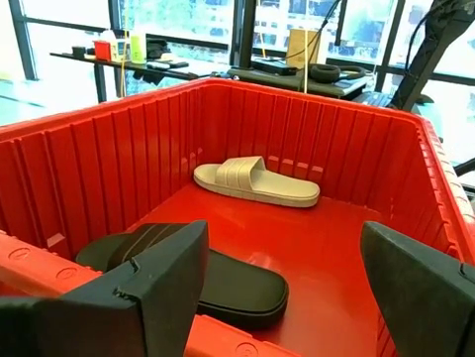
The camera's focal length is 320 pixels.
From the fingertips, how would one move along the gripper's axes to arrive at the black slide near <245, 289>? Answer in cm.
2.3 centimeters left, 18.8 centimeters down, 21.0 centimeters forward.
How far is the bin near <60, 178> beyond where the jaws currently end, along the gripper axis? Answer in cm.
23.1 centimeters.
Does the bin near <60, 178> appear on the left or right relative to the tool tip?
Left.
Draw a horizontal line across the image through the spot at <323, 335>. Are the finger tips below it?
No.
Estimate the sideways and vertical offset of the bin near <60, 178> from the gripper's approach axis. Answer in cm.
22.5 centimeters left, 6.0 centimeters down.
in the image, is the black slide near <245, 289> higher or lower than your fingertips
Lower.
